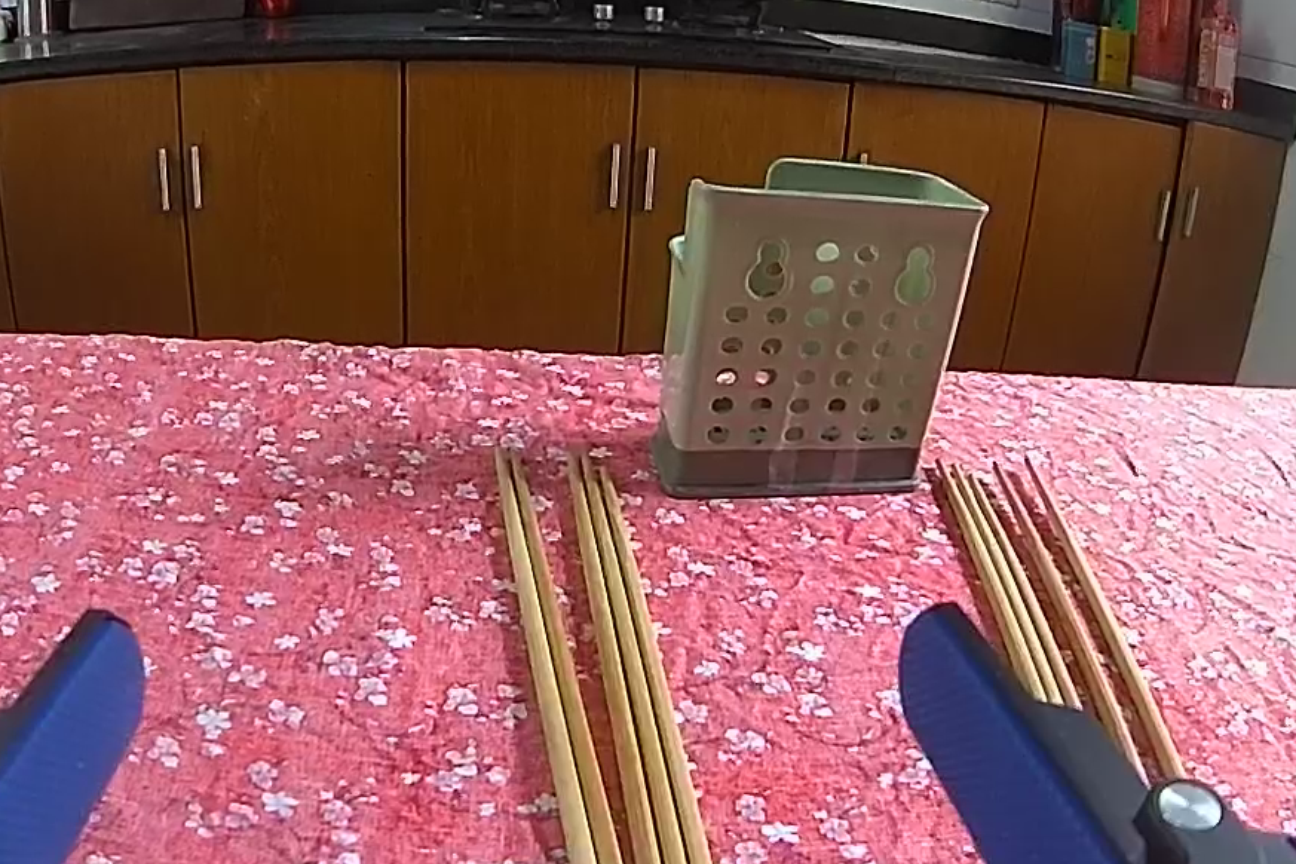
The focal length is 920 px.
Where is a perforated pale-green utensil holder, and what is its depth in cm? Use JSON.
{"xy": [811, 348], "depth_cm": 38.5}
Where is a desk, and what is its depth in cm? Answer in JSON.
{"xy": [232, 585], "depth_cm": 33.3}
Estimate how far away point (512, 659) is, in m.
0.31
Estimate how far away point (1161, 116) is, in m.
1.47
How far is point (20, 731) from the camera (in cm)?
7.9
